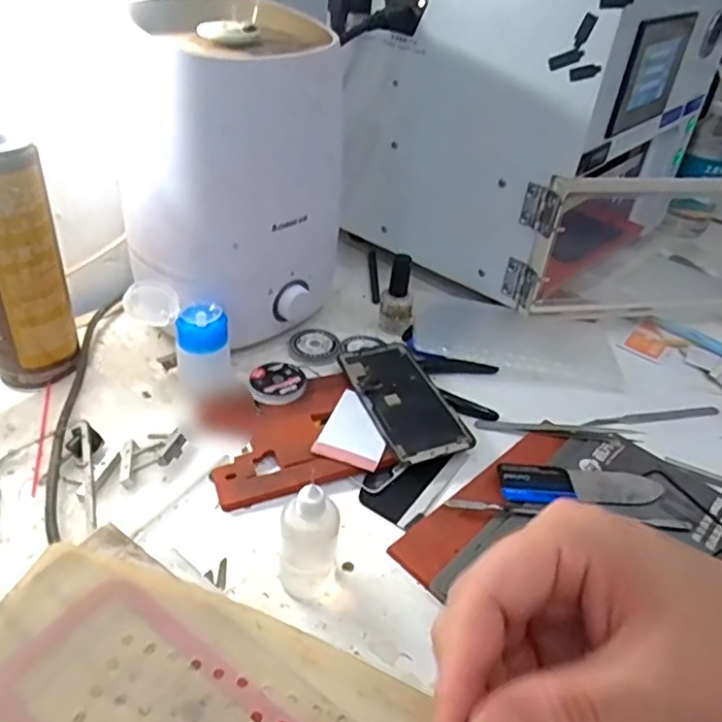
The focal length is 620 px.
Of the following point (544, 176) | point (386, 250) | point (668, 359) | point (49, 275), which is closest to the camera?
point (49, 275)

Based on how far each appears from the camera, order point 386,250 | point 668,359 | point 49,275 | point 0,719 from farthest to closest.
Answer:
point 386,250
point 668,359
point 49,275
point 0,719

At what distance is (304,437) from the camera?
477 millimetres

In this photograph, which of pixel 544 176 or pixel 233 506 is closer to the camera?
pixel 233 506

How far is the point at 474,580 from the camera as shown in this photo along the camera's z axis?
0.625 feet

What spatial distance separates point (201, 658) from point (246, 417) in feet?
0.96

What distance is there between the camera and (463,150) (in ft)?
1.91

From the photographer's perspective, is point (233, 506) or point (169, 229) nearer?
point (233, 506)

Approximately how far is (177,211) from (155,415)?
0.16m

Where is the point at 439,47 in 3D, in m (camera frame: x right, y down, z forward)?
(0.071, -0.286, 0.558)

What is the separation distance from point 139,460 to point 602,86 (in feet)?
1.51

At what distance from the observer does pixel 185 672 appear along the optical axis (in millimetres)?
195

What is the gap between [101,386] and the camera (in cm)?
50.7

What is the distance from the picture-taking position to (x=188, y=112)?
0.42 m

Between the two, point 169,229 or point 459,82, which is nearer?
point 169,229

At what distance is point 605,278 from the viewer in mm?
724

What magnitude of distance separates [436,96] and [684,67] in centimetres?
39.5

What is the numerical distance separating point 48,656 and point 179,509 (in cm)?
23.5

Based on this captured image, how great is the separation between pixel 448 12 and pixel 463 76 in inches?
2.13

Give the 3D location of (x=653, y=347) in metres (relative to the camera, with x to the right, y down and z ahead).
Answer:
(0.295, -0.013, 0.628)

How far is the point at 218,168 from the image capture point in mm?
452

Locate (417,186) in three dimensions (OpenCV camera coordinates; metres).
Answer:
(0.059, -0.180, 0.636)

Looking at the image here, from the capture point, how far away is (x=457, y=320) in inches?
22.59
